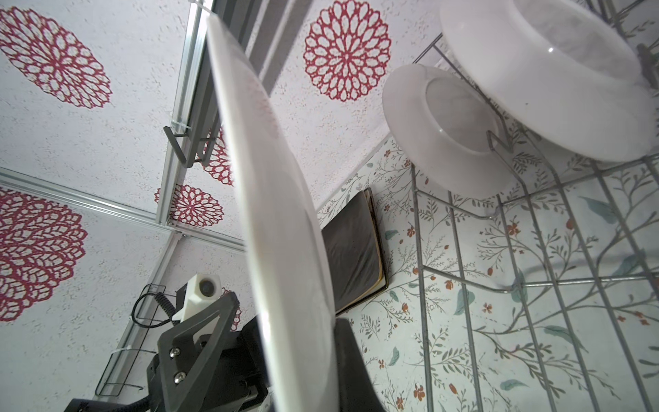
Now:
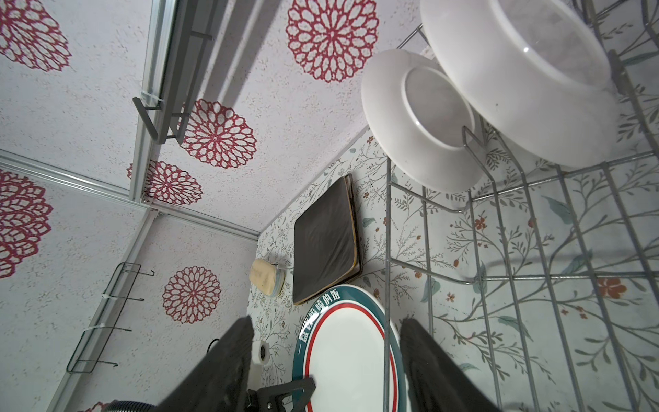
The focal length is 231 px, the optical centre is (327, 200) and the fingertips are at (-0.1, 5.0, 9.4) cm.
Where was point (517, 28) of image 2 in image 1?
[539, 30]
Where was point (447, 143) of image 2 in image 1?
[472, 148]
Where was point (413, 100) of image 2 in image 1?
[434, 110]
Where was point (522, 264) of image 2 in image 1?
[564, 269]
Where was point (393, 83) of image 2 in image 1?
[414, 95]
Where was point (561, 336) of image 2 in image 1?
[622, 346]
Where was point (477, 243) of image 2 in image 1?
[512, 249]
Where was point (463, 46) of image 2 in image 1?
[487, 51]
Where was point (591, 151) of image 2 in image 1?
[629, 144]
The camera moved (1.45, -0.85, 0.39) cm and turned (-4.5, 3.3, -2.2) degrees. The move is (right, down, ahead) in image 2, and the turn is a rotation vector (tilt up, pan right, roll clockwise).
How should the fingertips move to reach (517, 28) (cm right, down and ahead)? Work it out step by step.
Same point in image 1: (539, 30)
Lens distortion: small
Corrected for the turn = (539, 30) rotated by (4.5, -3.3, 2.2) degrees = (534, 19)
Parallax in x = 534 - 517 = 17 px
Pixels from centre = 534 - 327 = 207 px
Depth = (focal length · move right - pixels from centre · move ahead) / parallax = (231 · 1.45 - 207 · 0.39) / 17 = (334.95 - 80.73) / 17 = 254.22 / 17 = 15.0 cm
Right of the camera ≈ 12.5 cm
Down from the camera ≈ -10.6 cm
From the fingertips = (right, down, depth) - fingertips = (12.5, -10.6, 15.0) - (-0.1, 5.0, 9.4) = (12.6, -15.6, 5.6) cm
Between the fingers? no
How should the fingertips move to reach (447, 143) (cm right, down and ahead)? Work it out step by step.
Same point in image 1: (472, 148)
Lens distortion: small
Corrected for the turn = (472, 148) rotated by (4.5, -3.3, 2.2) degrees = (459, 136)
Parallax in x = 459 - 447 = 12 px
Pixels from centre = 459 - 327 = 132 px
Depth = (focal length · move right - pixels from centre · move ahead) / parallax = (231 · 1.45 - 132 · 0.39) / 12 = (334.95 - 51.48) / 12 = 283.47 / 12 = 23.6 cm
Right of the camera ≈ 12.2 cm
Down from the camera ≈ -5.5 cm
From the fingertips = (right, down, depth) - fingertips = (12.2, -5.5, 23.6) - (-0.1, 5.0, 9.4) = (12.3, -10.5, 14.2) cm
Between the fingers? no
